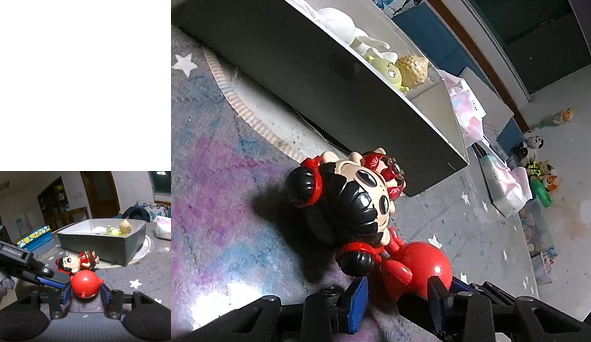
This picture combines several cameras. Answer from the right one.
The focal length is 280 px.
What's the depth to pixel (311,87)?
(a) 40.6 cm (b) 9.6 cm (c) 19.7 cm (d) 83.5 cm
c
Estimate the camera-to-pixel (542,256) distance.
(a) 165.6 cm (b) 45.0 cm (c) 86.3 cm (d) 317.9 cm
a
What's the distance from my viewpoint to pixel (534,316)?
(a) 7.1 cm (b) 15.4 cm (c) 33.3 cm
a
